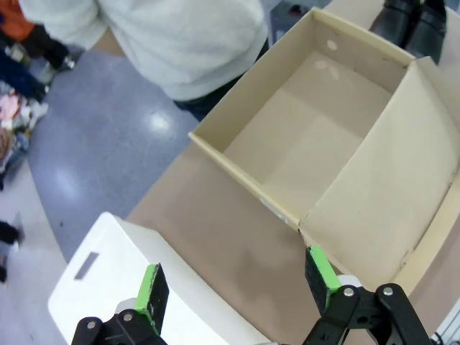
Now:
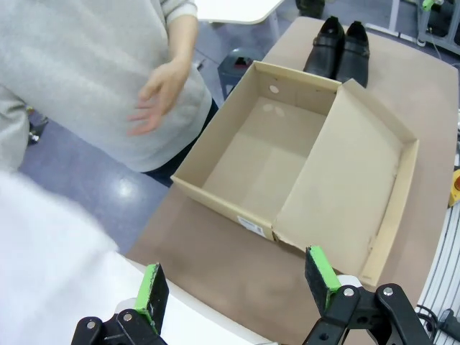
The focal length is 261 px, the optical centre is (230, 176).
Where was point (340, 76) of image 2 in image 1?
[410, 48]
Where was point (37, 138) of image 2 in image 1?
[72, 65]
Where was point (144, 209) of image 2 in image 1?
[172, 148]
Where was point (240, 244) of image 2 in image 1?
[259, 224]
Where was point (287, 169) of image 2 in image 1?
[331, 146]
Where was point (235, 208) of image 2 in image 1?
[259, 190]
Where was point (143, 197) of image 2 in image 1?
[172, 135]
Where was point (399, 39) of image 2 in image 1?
out of view
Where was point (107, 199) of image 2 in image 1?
[136, 132]
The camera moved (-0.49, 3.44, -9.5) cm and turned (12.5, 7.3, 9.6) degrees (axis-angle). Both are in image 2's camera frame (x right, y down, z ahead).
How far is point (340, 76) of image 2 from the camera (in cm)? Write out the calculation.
In image 1: (410, 48)
Lens distortion: too large to triangulate
Depth ≈ 58.6 cm
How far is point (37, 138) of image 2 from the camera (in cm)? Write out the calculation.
In image 1: (72, 65)
Lens distortion: too large to triangulate
Depth ≈ 254.4 cm
